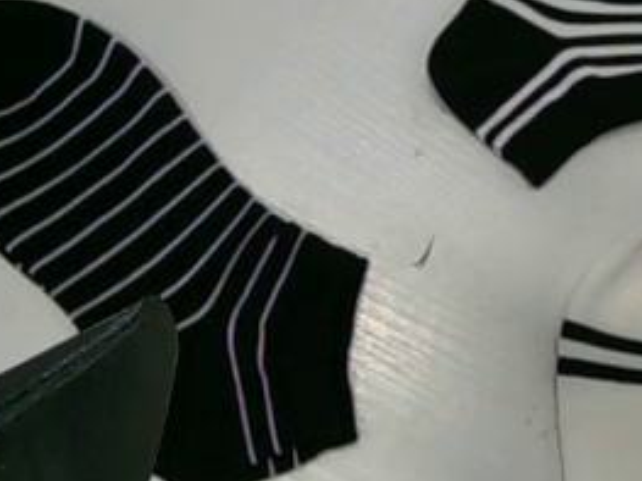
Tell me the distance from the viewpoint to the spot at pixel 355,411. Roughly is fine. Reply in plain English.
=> The estimated depth of the spot at pixel 355,411 from the camera is 0.35 m.
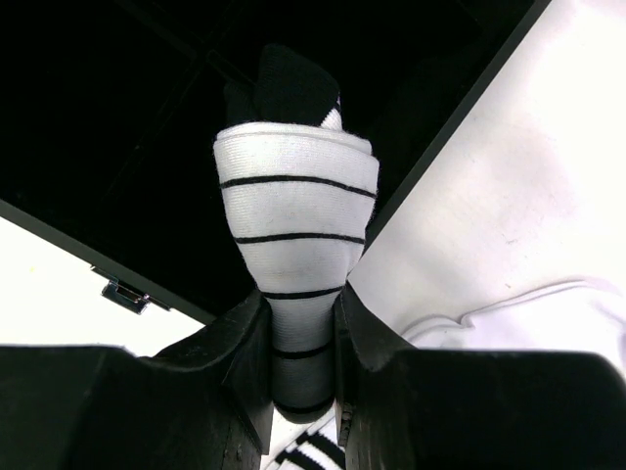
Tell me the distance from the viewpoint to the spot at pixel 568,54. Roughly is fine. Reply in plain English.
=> The estimated depth of the spot at pixel 568,54 from the camera is 0.23 m.
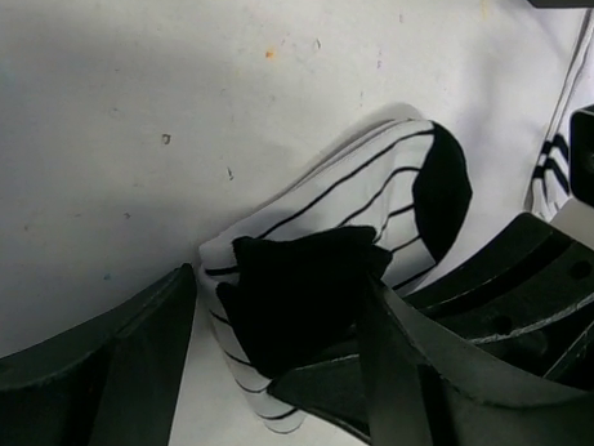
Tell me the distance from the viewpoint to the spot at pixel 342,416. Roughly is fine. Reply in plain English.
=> The estimated depth of the spot at pixel 342,416 from the camera is 0.17 m.
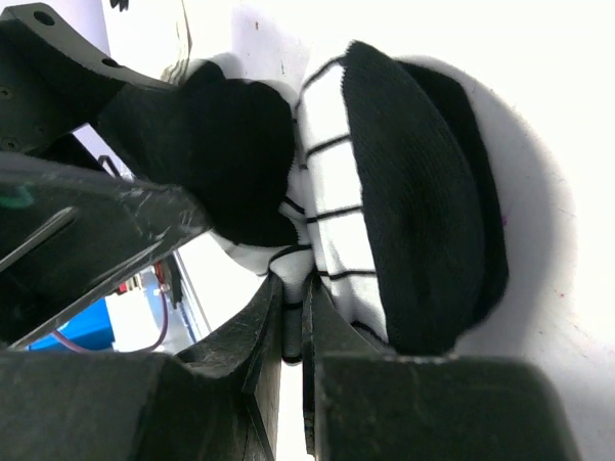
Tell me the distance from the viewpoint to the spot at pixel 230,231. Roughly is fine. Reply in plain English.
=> The estimated depth of the spot at pixel 230,231 from the camera is 0.13 m.
